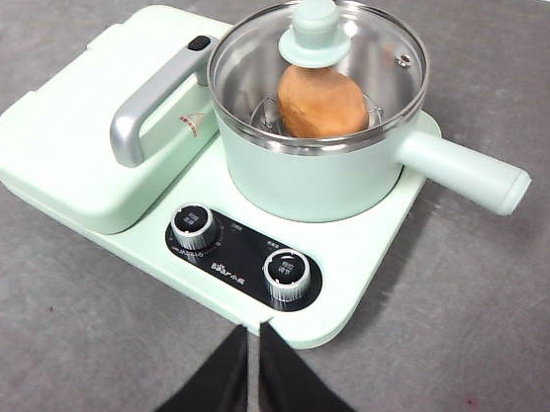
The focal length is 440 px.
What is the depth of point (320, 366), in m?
0.350
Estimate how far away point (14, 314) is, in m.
0.399
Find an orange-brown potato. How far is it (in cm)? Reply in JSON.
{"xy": [320, 102], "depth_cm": 31.7}
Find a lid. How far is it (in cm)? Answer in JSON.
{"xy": [385, 60], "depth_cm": 33.3}
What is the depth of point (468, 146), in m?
0.457
